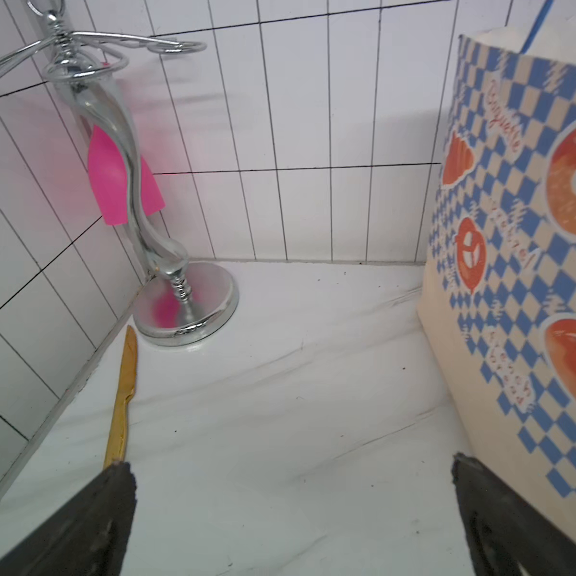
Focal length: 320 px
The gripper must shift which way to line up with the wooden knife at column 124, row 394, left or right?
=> Left
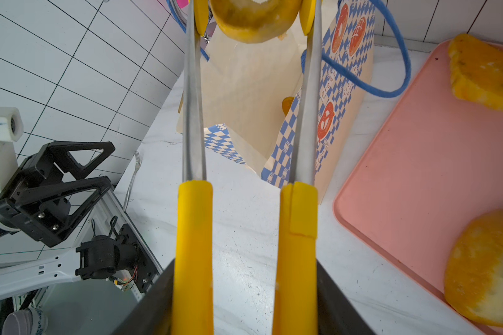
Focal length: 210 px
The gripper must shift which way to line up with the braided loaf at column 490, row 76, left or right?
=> Right
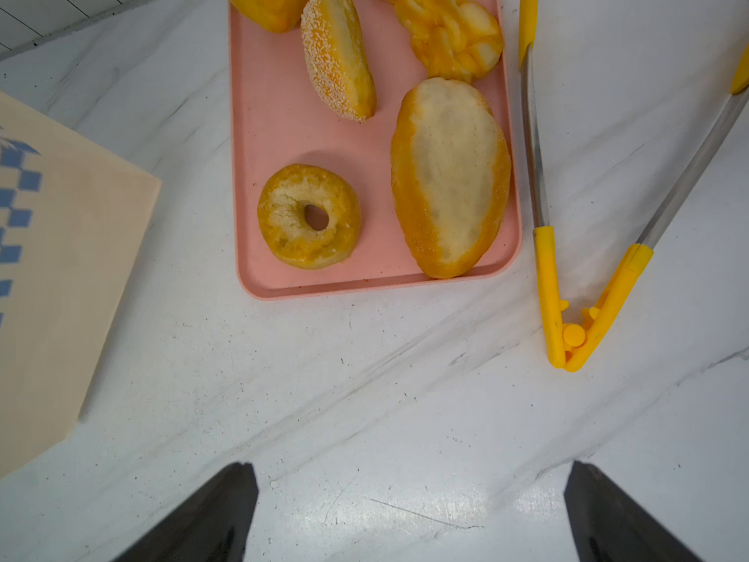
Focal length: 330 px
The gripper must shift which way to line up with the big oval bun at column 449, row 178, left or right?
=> Right
